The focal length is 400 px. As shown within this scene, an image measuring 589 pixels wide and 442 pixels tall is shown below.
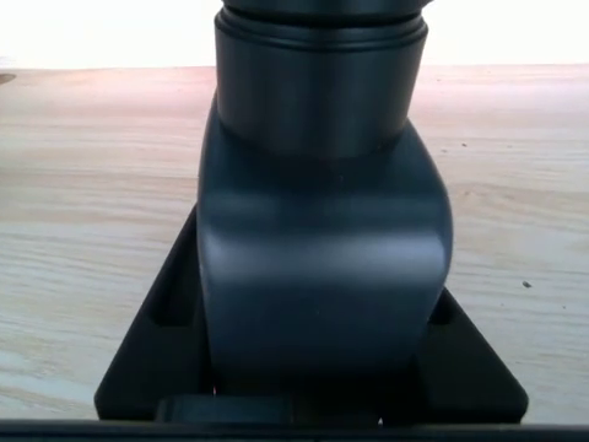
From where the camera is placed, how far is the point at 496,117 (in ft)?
1.026

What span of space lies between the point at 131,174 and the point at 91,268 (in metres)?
0.088

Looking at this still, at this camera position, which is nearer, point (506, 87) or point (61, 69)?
point (506, 87)

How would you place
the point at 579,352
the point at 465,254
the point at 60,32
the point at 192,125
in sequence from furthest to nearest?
the point at 60,32 > the point at 192,125 > the point at 465,254 > the point at 579,352

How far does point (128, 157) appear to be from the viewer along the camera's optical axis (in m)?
0.289

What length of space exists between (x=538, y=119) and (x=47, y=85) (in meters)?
0.467

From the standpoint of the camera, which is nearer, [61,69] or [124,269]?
[124,269]

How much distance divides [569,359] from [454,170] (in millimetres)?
129

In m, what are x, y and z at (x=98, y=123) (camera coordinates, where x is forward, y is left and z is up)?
(0.337, 0.171, 0.085)

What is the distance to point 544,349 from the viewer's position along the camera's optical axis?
0.168 metres

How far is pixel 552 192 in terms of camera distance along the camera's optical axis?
24.4cm

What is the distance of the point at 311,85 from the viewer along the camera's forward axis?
0.192ft

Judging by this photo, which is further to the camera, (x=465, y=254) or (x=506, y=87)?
(x=506, y=87)

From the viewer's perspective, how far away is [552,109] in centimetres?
31.8

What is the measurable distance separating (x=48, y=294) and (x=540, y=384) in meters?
0.217

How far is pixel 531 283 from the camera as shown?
19.4 centimetres

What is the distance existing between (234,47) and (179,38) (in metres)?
0.430

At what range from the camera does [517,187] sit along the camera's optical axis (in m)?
0.247

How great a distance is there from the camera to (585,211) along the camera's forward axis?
0.231 m

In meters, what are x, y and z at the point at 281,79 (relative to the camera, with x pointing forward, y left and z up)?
(0.059, 0.002, 0.021)

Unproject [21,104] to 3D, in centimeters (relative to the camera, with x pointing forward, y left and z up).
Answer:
(38.1, 27.5, 11.7)

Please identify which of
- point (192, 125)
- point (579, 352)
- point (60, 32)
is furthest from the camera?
point (60, 32)

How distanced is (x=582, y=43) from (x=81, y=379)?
47.0 centimetres
